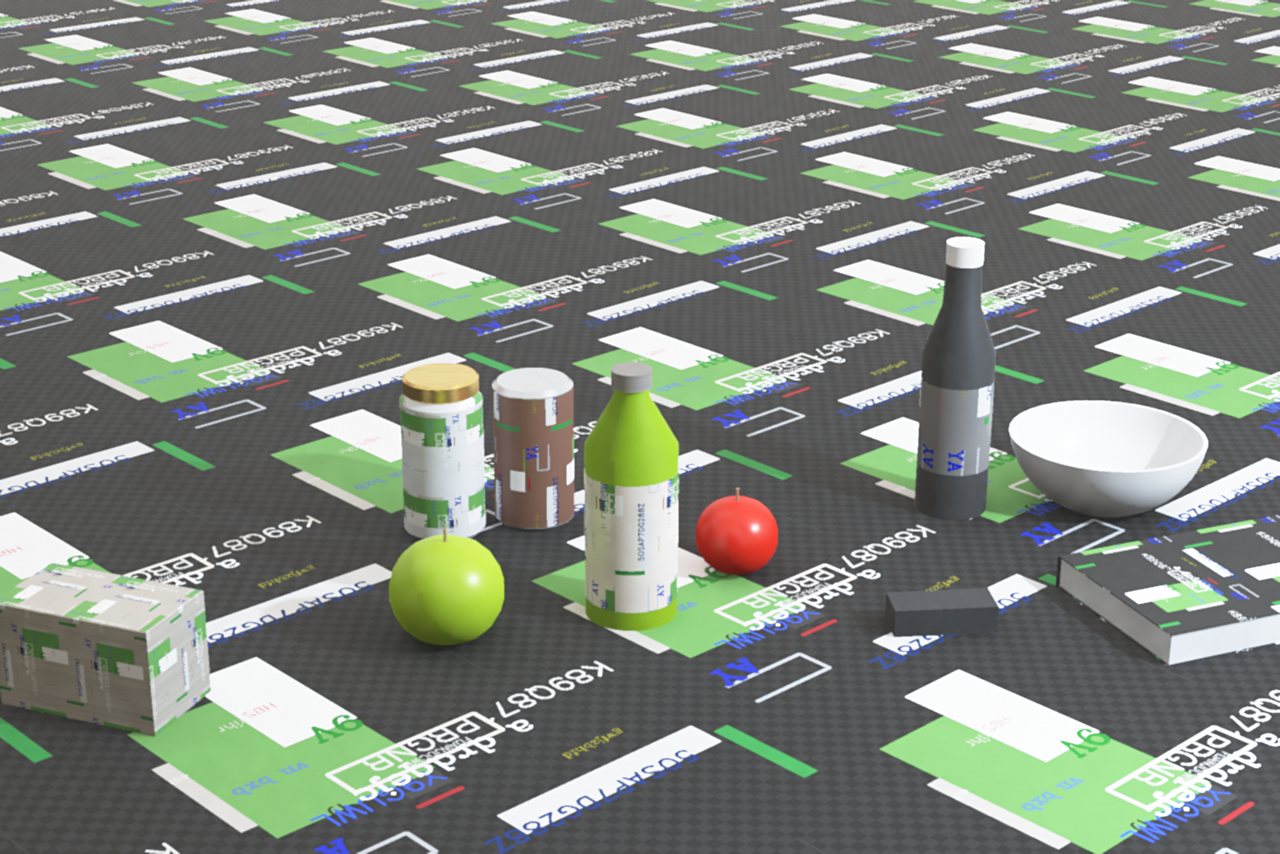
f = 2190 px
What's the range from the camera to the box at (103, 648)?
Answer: 1.46 meters.
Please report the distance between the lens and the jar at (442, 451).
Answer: 1.74 meters.
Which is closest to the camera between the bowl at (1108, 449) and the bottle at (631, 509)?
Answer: The bottle.
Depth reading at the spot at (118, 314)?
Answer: 2.32 meters.
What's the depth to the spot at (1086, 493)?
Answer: 1.78 meters.
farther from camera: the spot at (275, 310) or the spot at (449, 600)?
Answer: The spot at (275, 310).
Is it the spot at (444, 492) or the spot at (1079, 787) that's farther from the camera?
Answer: The spot at (444, 492).
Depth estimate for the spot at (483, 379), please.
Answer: 2.13 meters.
